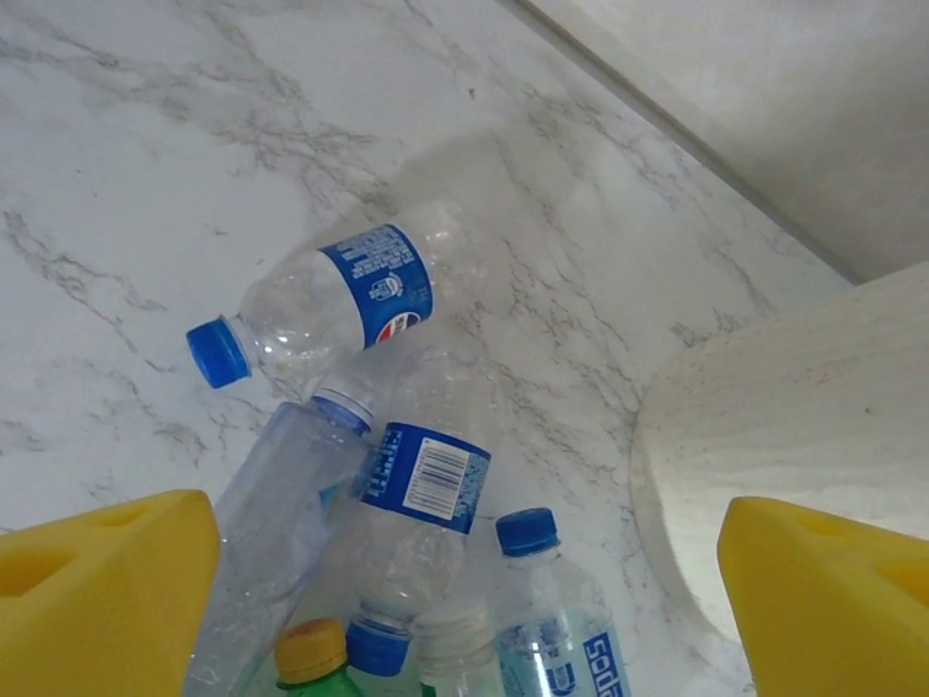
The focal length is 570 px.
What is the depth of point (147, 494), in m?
0.263
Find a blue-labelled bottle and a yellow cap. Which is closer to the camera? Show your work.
Blue-labelled bottle: at (556, 635), depth ≈ 28.2 cm
Yellow cap: at (311, 646), depth ≈ 24.0 cm
Comparison: 24.0 < 28.2
Closer to the camera: yellow cap
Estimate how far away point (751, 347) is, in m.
0.344
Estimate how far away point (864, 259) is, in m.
0.586
